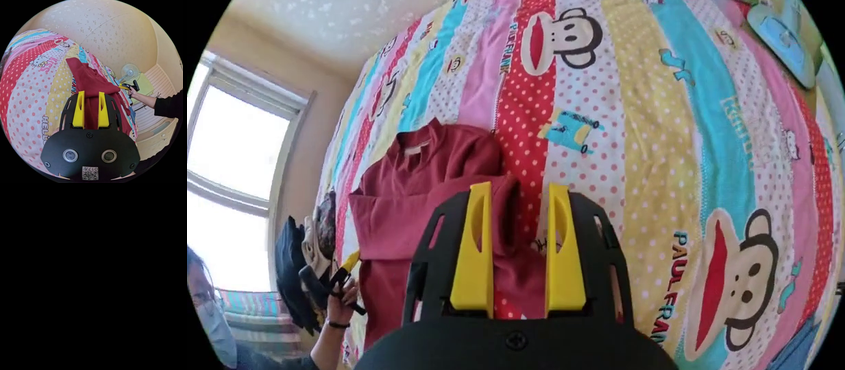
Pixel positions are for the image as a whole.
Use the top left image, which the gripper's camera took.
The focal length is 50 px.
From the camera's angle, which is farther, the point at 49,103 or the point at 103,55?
the point at 103,55

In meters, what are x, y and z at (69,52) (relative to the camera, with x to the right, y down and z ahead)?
(-0.231, -0.410, 0.415)

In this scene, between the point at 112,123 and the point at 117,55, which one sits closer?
the point at 112,123

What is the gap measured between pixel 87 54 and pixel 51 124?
1.171m

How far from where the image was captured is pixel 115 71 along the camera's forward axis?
5.835 ft

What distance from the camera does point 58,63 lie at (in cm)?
23.2

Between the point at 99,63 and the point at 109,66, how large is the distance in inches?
24.56

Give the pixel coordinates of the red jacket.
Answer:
[91, 82]

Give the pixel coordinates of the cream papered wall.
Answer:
(114, 34)

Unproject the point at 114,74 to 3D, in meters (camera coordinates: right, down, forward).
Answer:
(0.692, -0.589, 1.528)

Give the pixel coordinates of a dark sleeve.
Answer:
(167, 106)

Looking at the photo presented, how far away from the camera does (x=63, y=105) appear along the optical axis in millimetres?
168

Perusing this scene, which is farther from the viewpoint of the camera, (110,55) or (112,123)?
(110,55)

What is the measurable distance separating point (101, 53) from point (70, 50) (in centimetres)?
102.8

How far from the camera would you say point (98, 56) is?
1226 millimetres

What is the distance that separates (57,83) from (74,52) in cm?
52.4

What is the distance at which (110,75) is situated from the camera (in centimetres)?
138.3

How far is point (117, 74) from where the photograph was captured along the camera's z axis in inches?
74.43

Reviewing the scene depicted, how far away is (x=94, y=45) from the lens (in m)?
0.961

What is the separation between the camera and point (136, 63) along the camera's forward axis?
1503 millimetres
